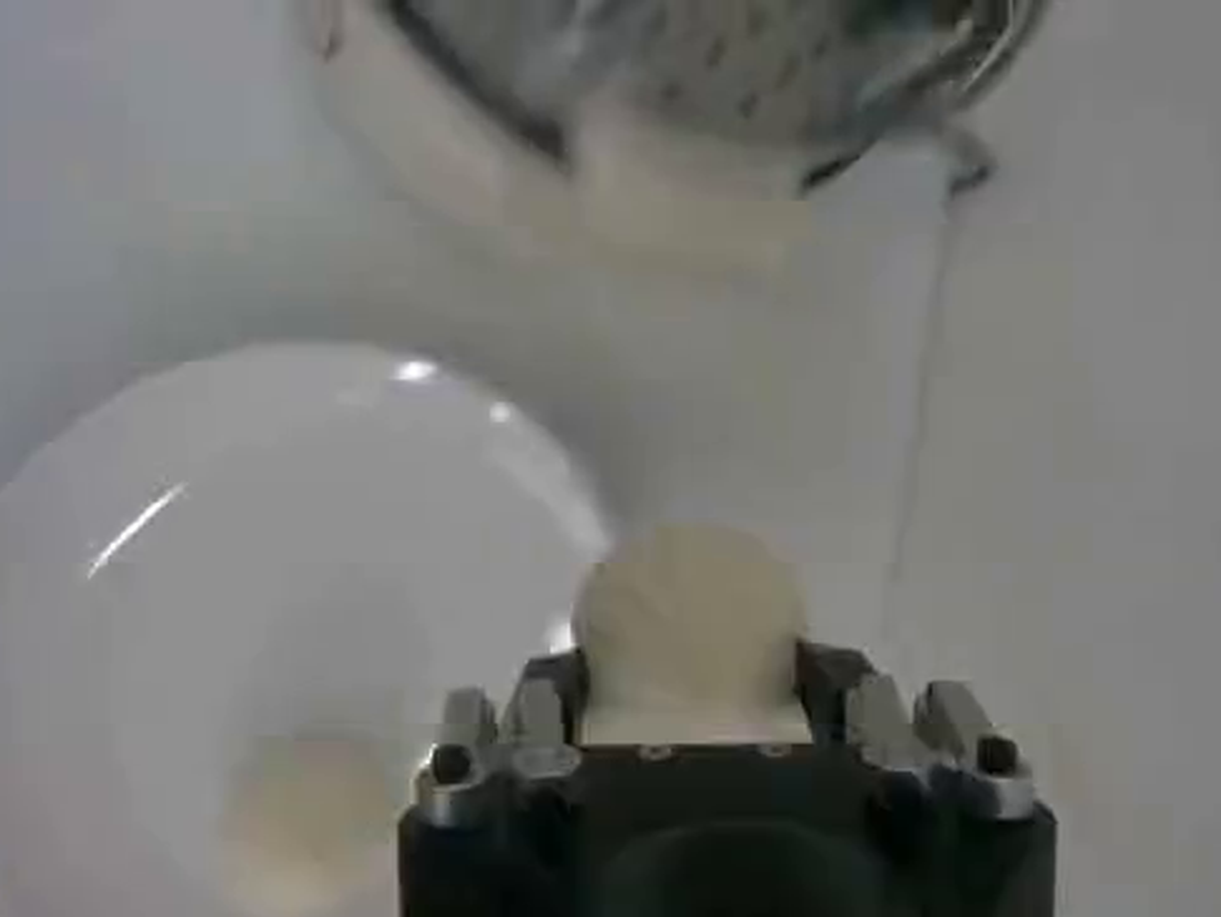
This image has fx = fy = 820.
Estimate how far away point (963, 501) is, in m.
0.510
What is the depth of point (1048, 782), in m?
0.419
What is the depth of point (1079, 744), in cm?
40.9
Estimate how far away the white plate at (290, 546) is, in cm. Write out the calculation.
True size ≈ 17.3 cm
Opposite edges: (74, 427), (318, 727)
Size in pixels = √((318 - 74)² + (727 - 427)²) = 387 px
Distance from the camera = focal length · true size / size in pixels = 820 · 17.3 / 387 = 36.7 cm
